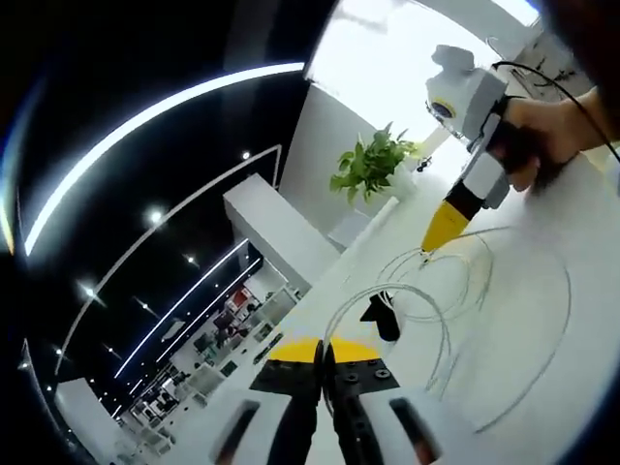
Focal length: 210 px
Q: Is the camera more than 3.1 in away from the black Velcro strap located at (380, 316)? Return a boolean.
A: true
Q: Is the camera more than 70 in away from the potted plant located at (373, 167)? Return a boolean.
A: false
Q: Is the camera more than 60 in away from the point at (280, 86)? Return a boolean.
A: true
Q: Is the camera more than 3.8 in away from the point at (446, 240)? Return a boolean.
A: true
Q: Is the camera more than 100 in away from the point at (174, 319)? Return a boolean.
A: true
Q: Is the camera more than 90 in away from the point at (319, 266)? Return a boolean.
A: true
